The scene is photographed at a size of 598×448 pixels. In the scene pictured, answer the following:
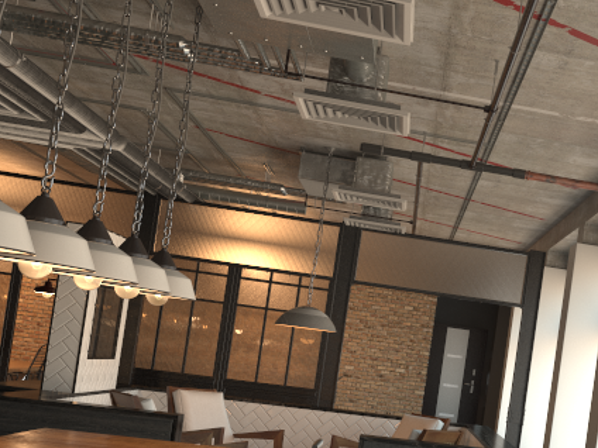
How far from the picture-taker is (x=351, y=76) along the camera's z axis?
6.74m

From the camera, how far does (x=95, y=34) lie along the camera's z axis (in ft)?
22.6

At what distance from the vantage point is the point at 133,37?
22.5 feet

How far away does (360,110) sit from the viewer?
6.79 meters

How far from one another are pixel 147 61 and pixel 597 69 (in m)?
3.25

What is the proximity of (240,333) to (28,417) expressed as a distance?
534 centimetres

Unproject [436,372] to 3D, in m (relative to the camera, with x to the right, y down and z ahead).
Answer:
(2.19, 2.44, 19.79)

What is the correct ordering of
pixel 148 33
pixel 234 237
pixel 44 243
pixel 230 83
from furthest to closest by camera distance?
pixel 234 237, pixel 230 83, pixel 148 33, pixel 44 243

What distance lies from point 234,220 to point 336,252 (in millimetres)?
1048

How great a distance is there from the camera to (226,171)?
13.2m

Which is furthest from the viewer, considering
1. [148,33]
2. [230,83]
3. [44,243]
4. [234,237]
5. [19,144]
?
[19,144]

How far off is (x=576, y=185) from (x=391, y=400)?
9676mm

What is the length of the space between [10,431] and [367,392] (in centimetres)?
921

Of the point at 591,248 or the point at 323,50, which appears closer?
the point at 323,50

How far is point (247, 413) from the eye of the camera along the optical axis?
1195cm

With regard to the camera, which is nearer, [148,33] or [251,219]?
[148,33]

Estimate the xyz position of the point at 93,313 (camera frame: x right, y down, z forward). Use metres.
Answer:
(-1.50, 0.72, 10.08)

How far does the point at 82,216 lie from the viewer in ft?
42.8

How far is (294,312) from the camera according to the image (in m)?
10.3

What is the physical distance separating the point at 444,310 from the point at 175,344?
7068mm

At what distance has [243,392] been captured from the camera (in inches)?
543

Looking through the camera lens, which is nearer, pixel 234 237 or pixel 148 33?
pixel 148 33

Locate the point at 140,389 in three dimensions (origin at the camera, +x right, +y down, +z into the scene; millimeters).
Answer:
(-1421, 1587, 12055)
